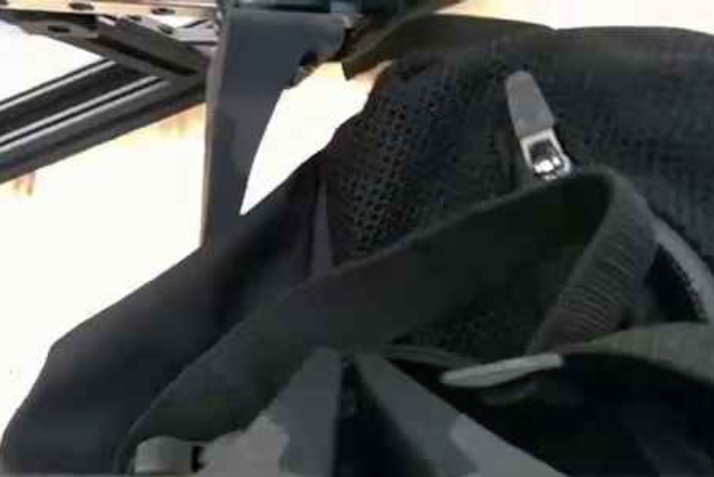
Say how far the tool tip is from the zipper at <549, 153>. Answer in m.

0.08

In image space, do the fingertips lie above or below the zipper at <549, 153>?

Below

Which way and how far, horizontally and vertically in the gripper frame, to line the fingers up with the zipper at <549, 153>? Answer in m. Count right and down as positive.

0.05, -0.04

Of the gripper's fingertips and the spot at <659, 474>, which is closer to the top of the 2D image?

The gripper's fingertips

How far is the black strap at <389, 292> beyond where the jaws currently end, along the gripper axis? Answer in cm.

1

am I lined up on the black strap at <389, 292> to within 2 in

Yes

